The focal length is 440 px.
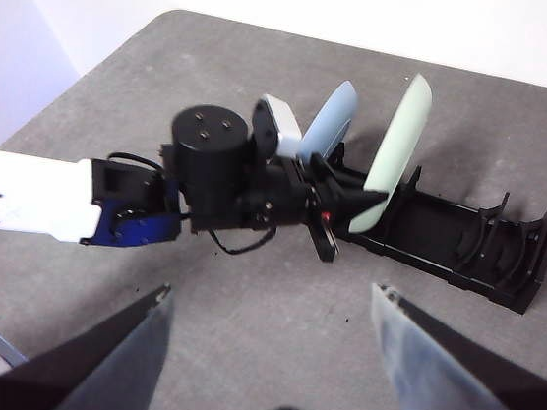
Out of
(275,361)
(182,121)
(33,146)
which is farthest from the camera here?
(33,146)

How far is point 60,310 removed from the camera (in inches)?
25.10

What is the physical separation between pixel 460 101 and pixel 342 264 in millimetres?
376

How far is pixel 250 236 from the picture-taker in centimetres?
66.3

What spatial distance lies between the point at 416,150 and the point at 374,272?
234 millimetres

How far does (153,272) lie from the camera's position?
65.1 centimetres

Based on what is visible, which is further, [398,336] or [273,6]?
[273,6]

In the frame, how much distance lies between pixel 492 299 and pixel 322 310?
0.210 metres

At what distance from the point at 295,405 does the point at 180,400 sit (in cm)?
13.9

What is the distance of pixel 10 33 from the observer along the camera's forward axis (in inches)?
55.71

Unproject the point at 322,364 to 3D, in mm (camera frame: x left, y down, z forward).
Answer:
(-59, 193, 532)

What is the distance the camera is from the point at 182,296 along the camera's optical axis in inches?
24.39

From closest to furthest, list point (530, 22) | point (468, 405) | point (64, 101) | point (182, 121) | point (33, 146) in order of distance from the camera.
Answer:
1. point (468, 405)
2. point (182, 121)
3. point (530, 22)
4. point (33, 146)
5. point (64, 101)

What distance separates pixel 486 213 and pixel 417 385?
55.2cm

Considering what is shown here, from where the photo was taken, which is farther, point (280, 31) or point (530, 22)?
point (280, 31)

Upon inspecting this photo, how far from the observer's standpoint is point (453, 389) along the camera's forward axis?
3.47 inches

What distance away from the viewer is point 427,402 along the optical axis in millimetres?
98

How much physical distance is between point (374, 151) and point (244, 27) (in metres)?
0.486

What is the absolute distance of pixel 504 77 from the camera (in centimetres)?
78.1

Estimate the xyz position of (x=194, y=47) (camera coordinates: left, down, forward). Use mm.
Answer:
(175, -349, 993)

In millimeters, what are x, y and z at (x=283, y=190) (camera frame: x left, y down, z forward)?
(-10, -14, 424)

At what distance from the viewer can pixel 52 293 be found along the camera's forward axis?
2.157 feet

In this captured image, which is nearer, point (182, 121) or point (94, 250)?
point (182, 121)
